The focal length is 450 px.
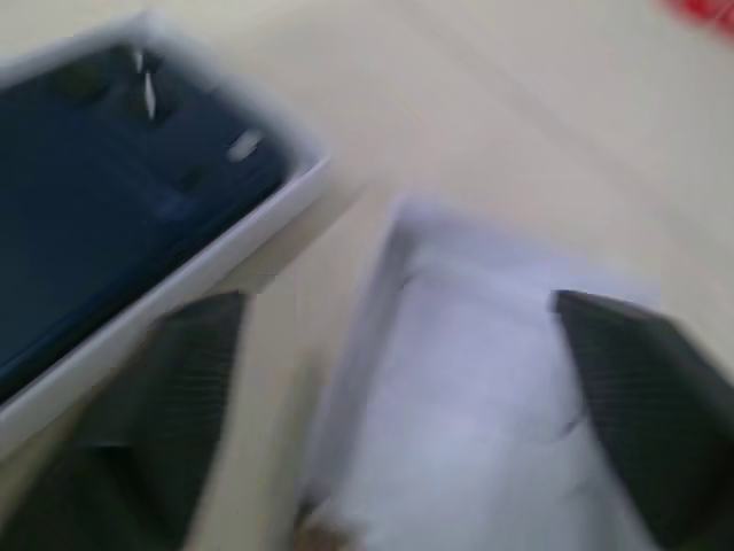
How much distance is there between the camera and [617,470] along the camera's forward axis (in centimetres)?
7.5

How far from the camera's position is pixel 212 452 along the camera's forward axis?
0.08 metres

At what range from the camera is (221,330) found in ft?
0.28

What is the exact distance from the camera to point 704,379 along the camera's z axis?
0.206ft

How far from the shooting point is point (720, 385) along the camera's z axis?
2.46 inches

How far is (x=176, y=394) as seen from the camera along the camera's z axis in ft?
0.21

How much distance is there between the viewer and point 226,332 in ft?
0.29

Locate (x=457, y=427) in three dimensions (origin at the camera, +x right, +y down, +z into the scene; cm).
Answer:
(3.2, 5.0, 14.8)

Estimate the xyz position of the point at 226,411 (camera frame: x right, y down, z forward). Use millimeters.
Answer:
(-25, 26, 85)

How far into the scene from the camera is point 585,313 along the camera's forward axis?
88 mm

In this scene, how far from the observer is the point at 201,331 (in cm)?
7.5

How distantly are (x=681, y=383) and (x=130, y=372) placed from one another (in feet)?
0.26

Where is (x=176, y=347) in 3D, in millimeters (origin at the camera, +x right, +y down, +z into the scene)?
(-28, 11, 68)

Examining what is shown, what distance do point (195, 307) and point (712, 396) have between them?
0.268 feet
